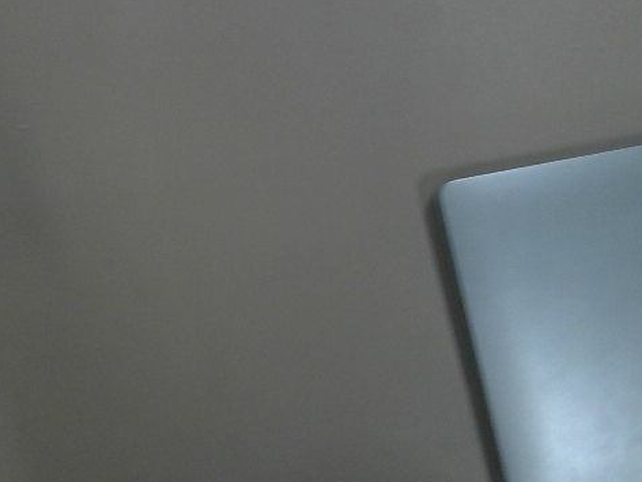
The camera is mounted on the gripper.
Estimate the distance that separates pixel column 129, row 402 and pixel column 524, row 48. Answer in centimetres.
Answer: Roughly 32.2 centimetres.
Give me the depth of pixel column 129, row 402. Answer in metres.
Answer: Roughly 0.359 metres.
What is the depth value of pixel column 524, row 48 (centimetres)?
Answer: Roughly 40.4 centimetres.
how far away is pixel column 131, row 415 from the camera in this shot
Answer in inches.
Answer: Roughly 14.1 inches.
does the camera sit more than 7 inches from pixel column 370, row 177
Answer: Yep.
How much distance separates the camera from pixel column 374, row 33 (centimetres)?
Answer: Roughly 38.9 centimetres.
